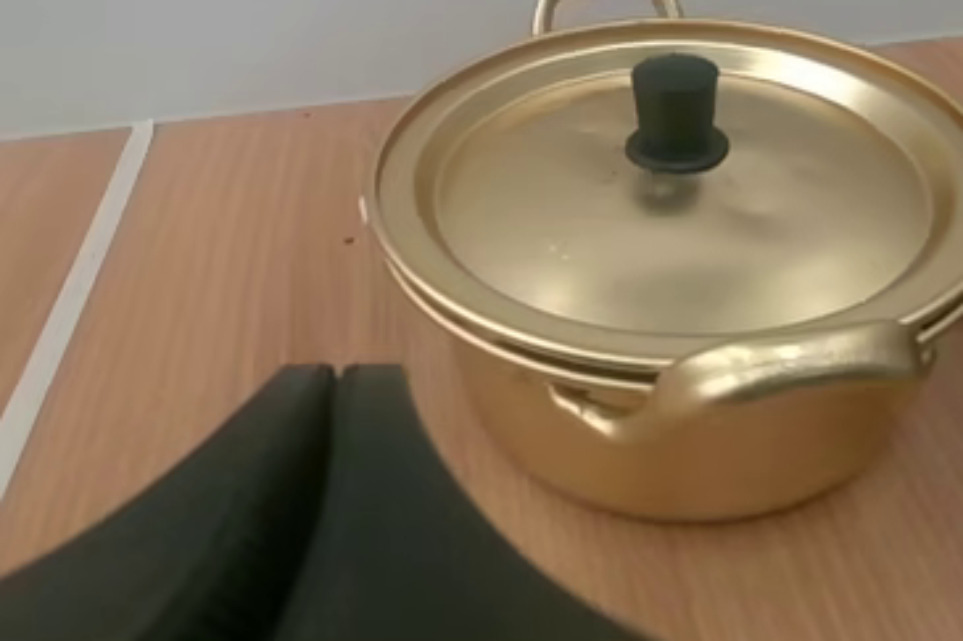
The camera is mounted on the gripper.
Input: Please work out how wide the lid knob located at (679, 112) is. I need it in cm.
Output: approximately 2.1 cm
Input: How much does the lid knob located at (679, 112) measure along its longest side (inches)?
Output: approximately 1.3 in
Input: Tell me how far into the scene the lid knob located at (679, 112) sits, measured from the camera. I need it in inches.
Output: approximately 10.6 in
